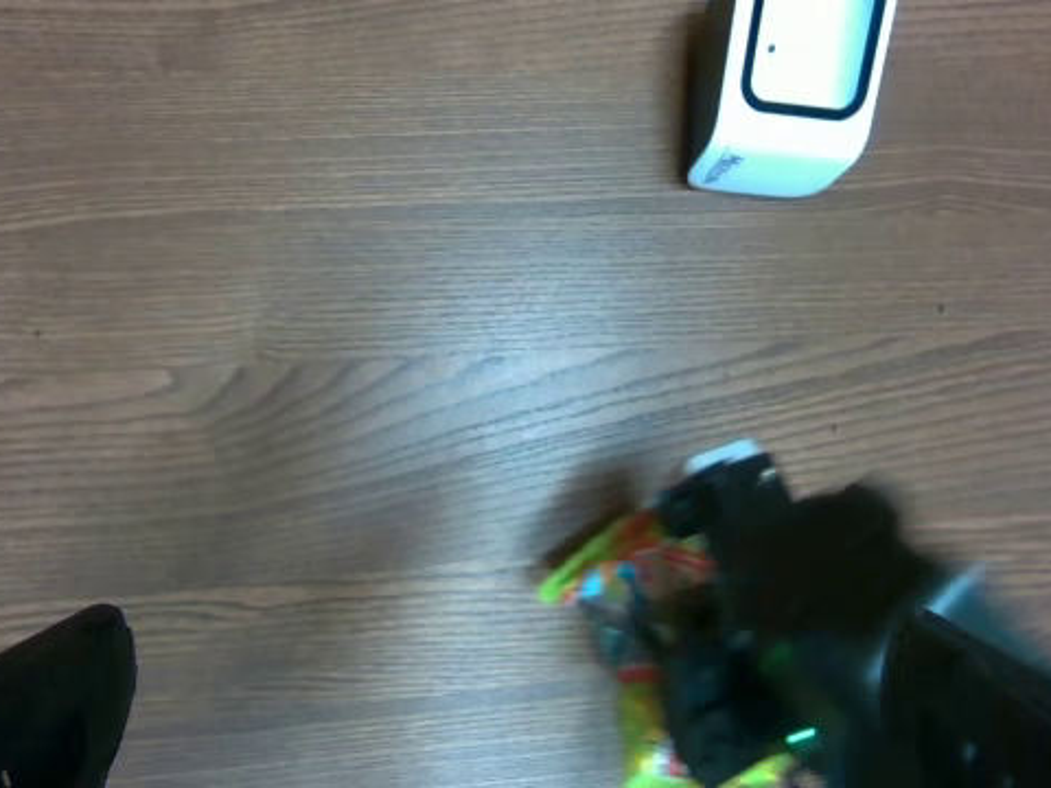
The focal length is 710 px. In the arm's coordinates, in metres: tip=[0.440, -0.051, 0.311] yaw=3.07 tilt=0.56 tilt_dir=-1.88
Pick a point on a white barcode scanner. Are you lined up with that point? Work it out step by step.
White barcode scanner: at (789, 53)
Where the gripper would land: (414, 499)
Offset right in the image ≈ 0.190 m
Offset up in the image ≈ 0.240 m
Image right, in the arm's axes = (cos(yaw), sin(yaw)) = (cos(3.07), sin(3.07)) = (-0.997, 0.072)
Image up, in the arm's axes = (-sin(yaw), cos(yaw)) = (-0.072, -0.997)
Move = offset right × image right + offset up × image up = 0.190 × (-0.997, 0.072) + 0.240 × (-0.072, -0.997) = (-0.207, -0.226) m
New position = tip + move = (0.440, -0.051) + (-0.207, -0.226) = (0.233, -0.277) m
Distance to move = √((-0.207)² + (-0.226)²) = 0.306 m
Lined up (within 0.02 m)? 0.306 ≥ 0.02, so no
